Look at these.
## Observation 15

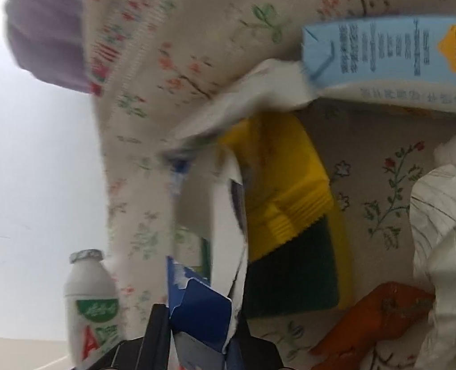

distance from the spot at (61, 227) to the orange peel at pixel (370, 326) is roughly 73 centimeters
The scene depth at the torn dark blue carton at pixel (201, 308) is 9 centimeters.
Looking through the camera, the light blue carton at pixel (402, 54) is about 8 centimeters away.
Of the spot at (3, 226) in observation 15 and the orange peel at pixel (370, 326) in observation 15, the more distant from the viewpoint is the spot at (3, 226) in observation 15.
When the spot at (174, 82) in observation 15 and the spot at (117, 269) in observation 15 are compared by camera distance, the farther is the spot at (117, 269) in observation 15.
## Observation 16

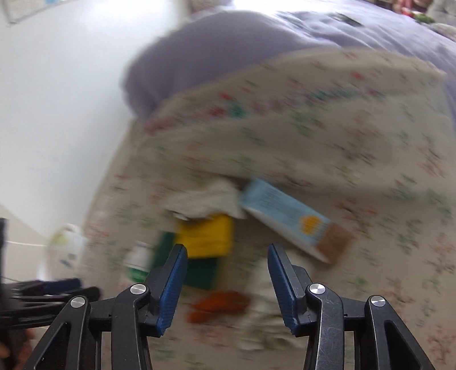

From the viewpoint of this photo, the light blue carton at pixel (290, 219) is 16 centimeters away.
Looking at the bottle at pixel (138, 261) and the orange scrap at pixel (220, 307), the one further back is the bottle.
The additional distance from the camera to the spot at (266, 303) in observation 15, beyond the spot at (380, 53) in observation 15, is 4 centimeters.
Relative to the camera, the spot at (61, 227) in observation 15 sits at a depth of 66 centimeters.
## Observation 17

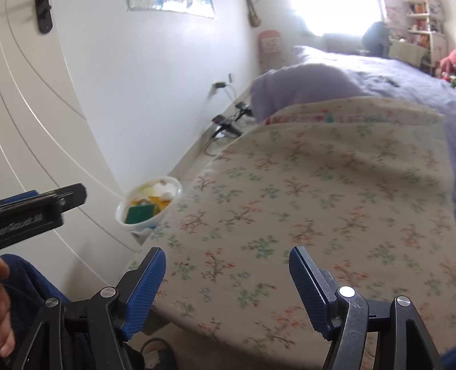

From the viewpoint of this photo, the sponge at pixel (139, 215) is 42 centimeters away.
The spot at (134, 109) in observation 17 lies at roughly 66 centimeters from the camera.
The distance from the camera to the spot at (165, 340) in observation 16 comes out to 15 centimeters.
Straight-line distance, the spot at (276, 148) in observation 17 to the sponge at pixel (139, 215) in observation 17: 35 centimeters.
